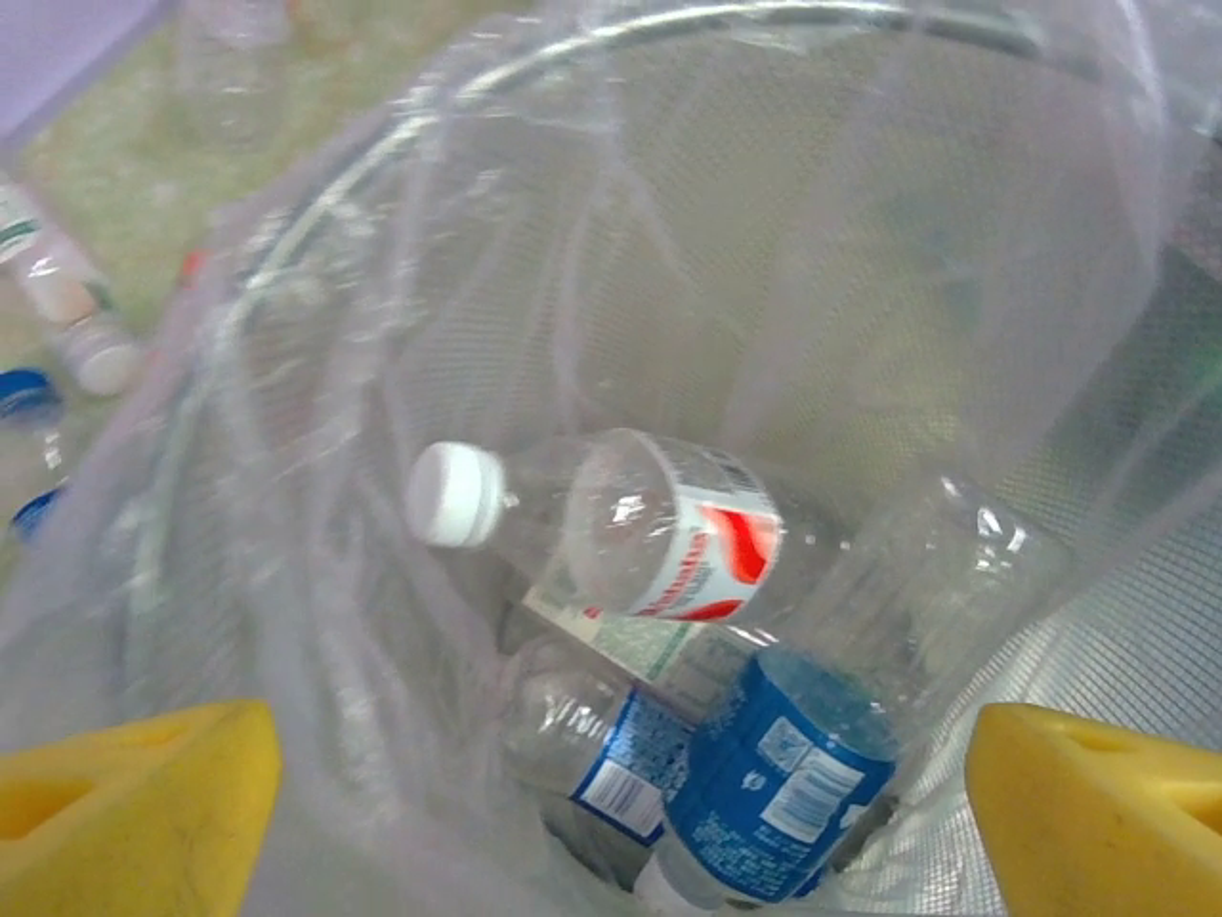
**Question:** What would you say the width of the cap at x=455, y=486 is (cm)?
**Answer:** To fit around the cap at x=455, y=486, the fingers should spread 2.9 centimeters.

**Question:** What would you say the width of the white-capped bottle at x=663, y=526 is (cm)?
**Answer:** To fit around the white-capped bottle at x=663, y=526, the fingers should spread 6.3 centimeters.

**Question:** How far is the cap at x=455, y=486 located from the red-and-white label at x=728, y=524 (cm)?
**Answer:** A string stretched from the cap at x=455, y=486 to the red-and-white label at x=728, y=524 would measure 9.3 centimeters.

